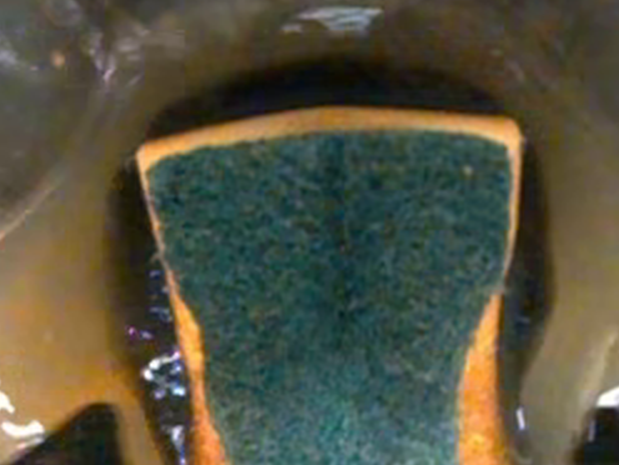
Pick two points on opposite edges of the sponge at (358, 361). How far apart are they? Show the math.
Real span: about 4.1 cm
Edges: (187, 369), (494, 355)
Span in pixels = sqrt((494 - 187)^2 + (369 - 355)^2) = 307 px
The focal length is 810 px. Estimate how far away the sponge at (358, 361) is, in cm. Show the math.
Depth = focal length * real span / span in pixels = 810 * 4.1 / 307 = 10.8 cm
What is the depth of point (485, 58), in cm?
13.1
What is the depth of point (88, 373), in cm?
12.9
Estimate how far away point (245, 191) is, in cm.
10.4
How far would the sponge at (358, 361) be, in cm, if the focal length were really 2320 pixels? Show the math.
Depth = focal length * real span / span in pixels = 2320 * 4.1 / 307 = 31.0 cm
